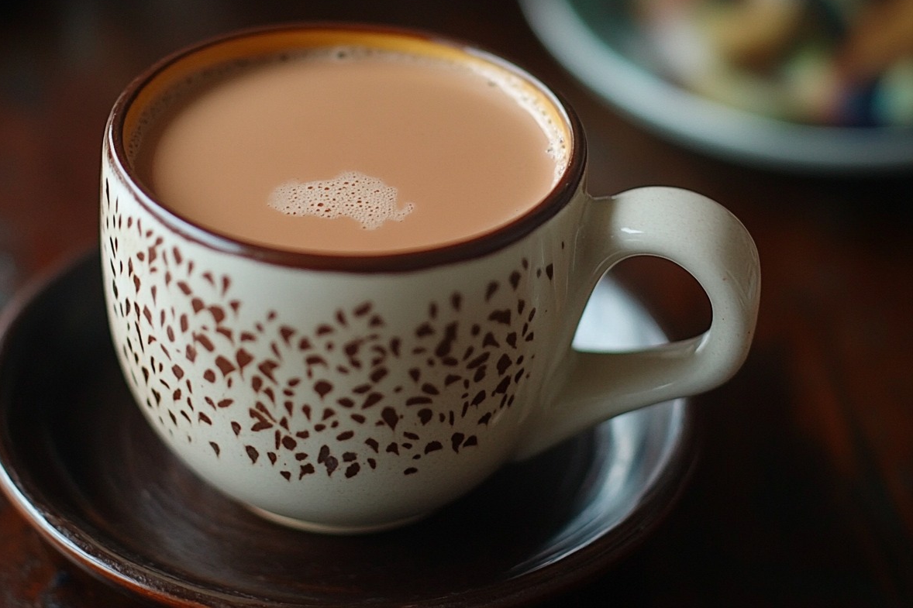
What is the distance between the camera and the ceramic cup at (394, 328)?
It's 27.8 centimetres away.

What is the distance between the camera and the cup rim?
It's 27.1 centimetres away.

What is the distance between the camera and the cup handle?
It's 31.6 centimetres away.

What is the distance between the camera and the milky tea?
It's 31.3 centimetres away.

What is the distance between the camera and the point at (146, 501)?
It's 32.5 centimetres away.

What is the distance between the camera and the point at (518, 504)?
It's 32.6 centimetres away.

